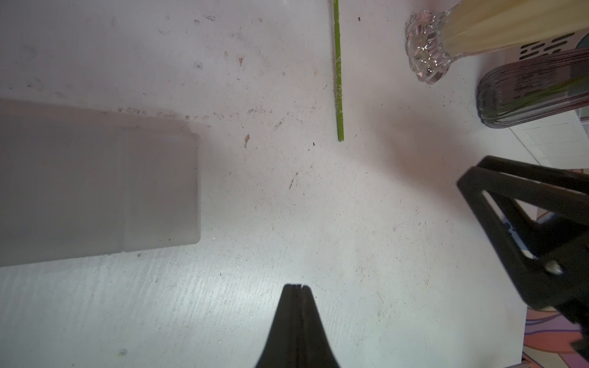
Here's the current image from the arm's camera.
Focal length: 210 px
Query: How far from the surface at (84, 343) is the frosted box @ (96, 188)? [centimeters] Roughly is fine. Don't use digits.
Result: ten centimetres
Query: Out of the surface at (82, 227) and the surface at (484, 297), which one is the farther away?
Result: the surface at (484, 297)
Query: The frosted box @ (96, 188) vs the surface at (427, 46), which is nearer the lens?
Result: the frosted box @ (96, 188)
Query: What's the depth to the surface at (216, 335)? [centimeters] Roughly is fine. Don't use digits.
Result: seventeen centimetres
Query: the depth at the surface at (532, 27)? [centimeters] Roughly is fine. Don't use digits.
Result: twenty centimetres
Query: What depth does the camera see the surface at (385, 117) at? [centimeters] Roughly is fine. Don't use digits.
Result: twenty-six centimetres
Query: Next, the distance between the surface at (216, 335) and the surface at (82, 227). [centimeters] Roughly is fine. Don't use digits.
Result: twelve centimetres
Query: Measure the straight-line distance from the surface at (484, 297) to the surface at (427, 46). [centimeters] Roughly is fine. Don't use digits.
Result: forty-four centimetres
